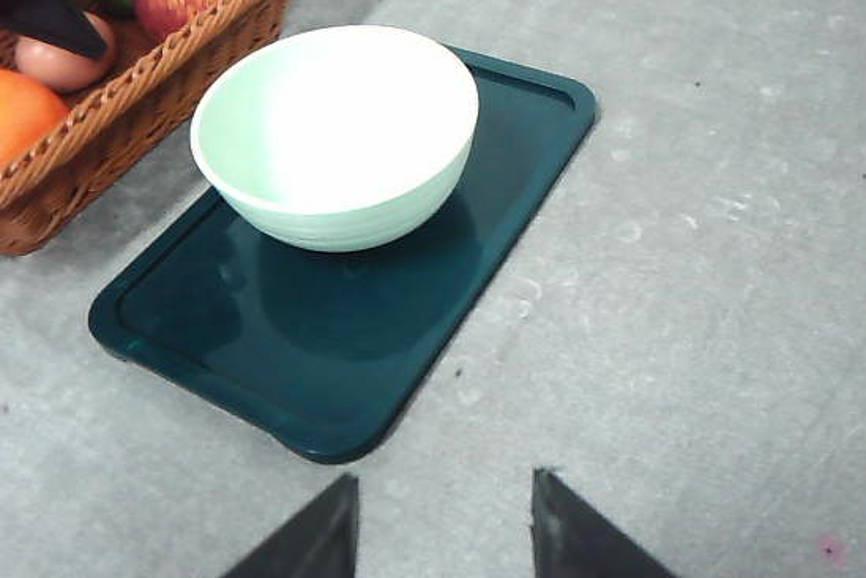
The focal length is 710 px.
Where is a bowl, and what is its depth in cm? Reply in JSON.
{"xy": [332, 136], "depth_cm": 38.5}
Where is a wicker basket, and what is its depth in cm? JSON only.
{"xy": [10, 213], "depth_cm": 34.4}
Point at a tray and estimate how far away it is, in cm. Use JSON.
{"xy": [314, 345], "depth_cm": 32.9}
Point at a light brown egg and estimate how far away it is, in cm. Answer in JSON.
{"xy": [67, 71], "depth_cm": 42.1}
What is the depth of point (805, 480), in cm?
28.1
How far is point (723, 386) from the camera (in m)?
0.308
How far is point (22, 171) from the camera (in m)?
0.326
